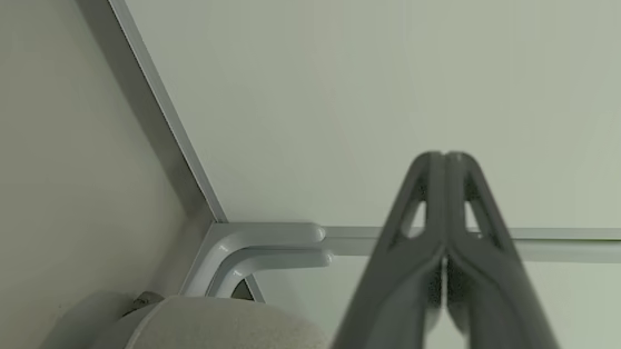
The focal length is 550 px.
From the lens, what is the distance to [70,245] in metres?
0.784

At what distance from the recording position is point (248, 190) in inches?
35.00

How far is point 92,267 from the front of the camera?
2.690ft

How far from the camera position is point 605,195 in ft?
2.421

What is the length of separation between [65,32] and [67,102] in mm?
94

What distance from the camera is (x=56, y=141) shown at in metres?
0.769

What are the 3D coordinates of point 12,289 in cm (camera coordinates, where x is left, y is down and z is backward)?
(33.4, 13.2, -69.4)

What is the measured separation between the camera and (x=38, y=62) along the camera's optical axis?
750 millimetres

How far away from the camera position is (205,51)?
749mm

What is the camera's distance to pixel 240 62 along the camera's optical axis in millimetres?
747

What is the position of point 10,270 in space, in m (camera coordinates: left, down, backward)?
(0.336, 0.110, -0.693)

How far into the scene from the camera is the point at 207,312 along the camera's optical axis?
29.81 inches

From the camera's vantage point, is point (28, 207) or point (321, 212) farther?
point (321, 212)

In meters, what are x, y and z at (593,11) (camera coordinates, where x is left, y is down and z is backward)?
(-0.327, -0.193, -0.585)

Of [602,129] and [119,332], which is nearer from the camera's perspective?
[602,129]

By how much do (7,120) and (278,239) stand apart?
1.357 ft

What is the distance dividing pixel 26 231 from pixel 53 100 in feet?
0.562

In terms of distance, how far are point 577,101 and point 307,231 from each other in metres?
0.471

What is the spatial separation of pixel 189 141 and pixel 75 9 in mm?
229

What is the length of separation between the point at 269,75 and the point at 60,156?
0.286m
